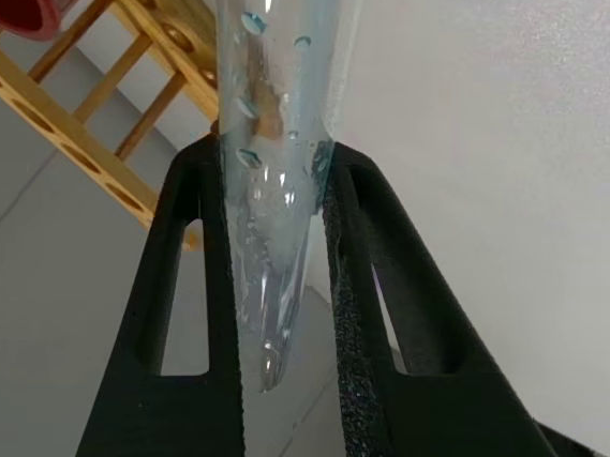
**Figure out whether the surface at (43,302) or the surface at (181,3) is nearer the camera.**
That would be the surface at (181,3).

**Guess how far the surface at (347,136) is from the lens. In centimetres, please. No need to be exact.**
Roughly 34 centimetres.

**The surface at (599,440) vs the surface at (459,277): is the first one nearer the camera?**
Nope.

